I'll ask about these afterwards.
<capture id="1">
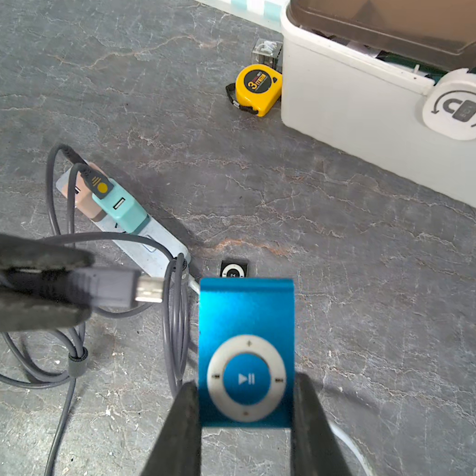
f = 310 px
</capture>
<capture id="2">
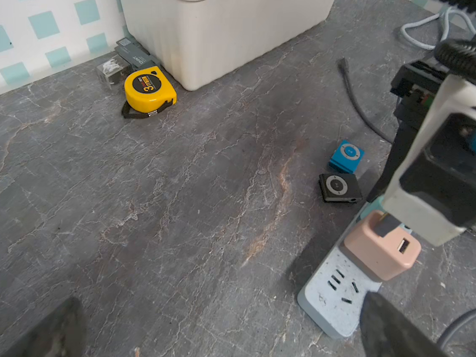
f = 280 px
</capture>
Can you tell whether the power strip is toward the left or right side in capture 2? right
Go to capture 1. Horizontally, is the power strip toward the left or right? left
